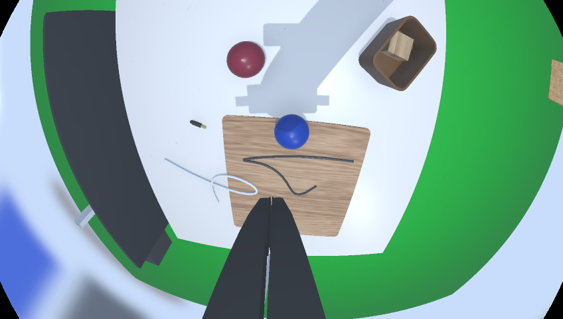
Work out how far the plug near <197, 124> is from the camera's viewpoint. (in metres) Use a full sentence.
=> The plug near <197, 124> appears at a camera distance of 0.345 m.
Estimate depth: the cube near <399, 46>. (in metres) Use a full sentence.
=> The range from the camera to the cube near <399, 46> is 0.212 m.
If I drew a straight line from the bin near <395, 66> to pixel <188, 23>, how long would it be in metres? Tell me briefly.
=> Straight-line distance, the bin near <395, 66> to pixel <188, 23>: 0.375 m.
From where the camera stands, is the bin near <395, 66> or pixel <263, 171> closer? Use a full sentence.
=> Of the bin near <395, 66> and pixel <263, 171>, the lower depth value goes to the bin near <395, 66>.
does the ball near <291, 131> exceed 0.2 m in distance from the camera
=> Yep
Is the camera more than 1 m away from pixel <237, 209>?
=> Nope
Is the separation between pixel <416, 137> and the camera under 0.2 m?
=> Nope
